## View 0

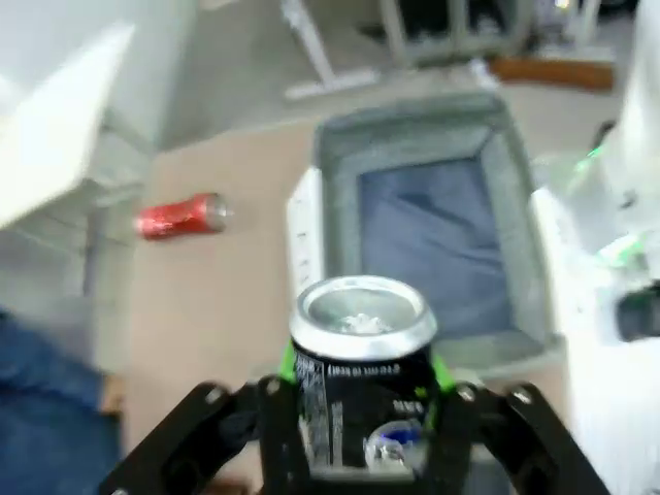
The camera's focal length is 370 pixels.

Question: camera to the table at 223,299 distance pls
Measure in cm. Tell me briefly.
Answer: Approximately 47.8 centimetres.

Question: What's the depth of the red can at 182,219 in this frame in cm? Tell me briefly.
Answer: Looks like 49.0 centimetres.

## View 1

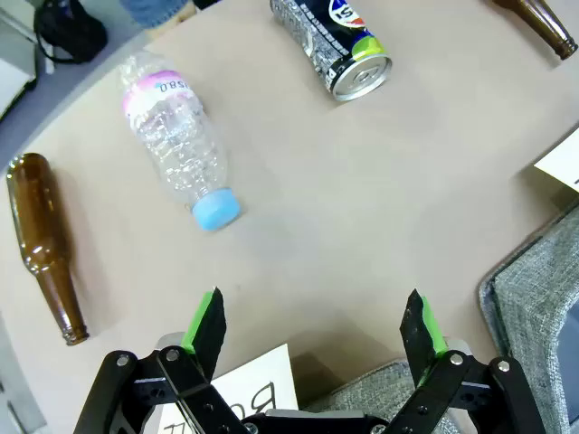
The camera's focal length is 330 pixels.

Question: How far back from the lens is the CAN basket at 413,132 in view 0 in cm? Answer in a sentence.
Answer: Its depth is about 42.3 centimetres.

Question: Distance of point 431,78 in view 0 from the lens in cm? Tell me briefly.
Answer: Roughly 152.7 centimetres.

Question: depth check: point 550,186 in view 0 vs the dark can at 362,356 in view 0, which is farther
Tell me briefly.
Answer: Point 550,186 in view 0, I'd say.

